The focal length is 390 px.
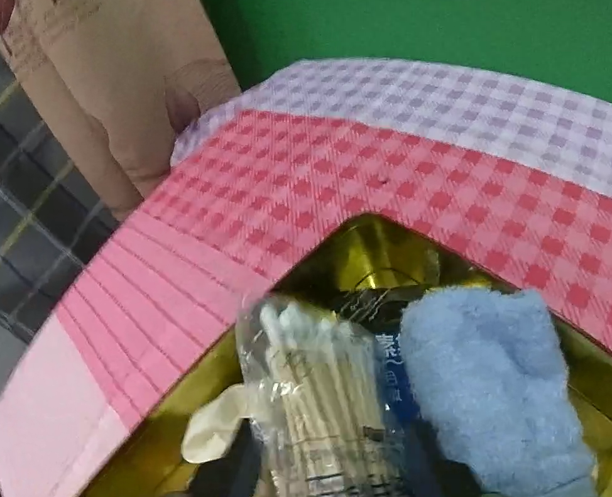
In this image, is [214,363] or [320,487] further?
[214,363]

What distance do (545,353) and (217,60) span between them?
537 millimetres

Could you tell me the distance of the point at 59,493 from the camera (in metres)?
0.196

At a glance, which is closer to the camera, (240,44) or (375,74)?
(375,74)

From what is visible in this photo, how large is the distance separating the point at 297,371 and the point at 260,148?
27.8cm

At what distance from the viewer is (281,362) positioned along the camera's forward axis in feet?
0.399

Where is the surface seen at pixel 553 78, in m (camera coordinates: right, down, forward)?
(0.222, -0.173, 0.283)

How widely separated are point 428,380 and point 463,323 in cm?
2.5

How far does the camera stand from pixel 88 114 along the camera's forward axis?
427 mm

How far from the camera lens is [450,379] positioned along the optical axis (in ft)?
0.409

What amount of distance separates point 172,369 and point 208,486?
165mm

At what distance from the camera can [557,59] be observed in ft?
0.876

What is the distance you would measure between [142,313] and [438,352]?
0.733 feet

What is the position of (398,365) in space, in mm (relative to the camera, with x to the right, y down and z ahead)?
(38, 48, 152)

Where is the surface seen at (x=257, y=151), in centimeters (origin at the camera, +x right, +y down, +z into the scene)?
(-4.6, -9.4, 35.8)

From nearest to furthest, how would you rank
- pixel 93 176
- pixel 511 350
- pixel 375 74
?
1. pixel 511 350
2. pixel 375 74
3. pixel 93 176

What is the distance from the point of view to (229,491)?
0.074m

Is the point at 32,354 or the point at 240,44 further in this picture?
the point at 240,44

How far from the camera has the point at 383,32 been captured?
0.384 m

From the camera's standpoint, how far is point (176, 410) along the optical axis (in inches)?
6.42

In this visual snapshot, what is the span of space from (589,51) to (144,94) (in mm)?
505

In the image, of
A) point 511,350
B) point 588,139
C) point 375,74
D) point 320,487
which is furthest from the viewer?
point 375,74

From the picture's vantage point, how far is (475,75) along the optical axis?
322 millimetres
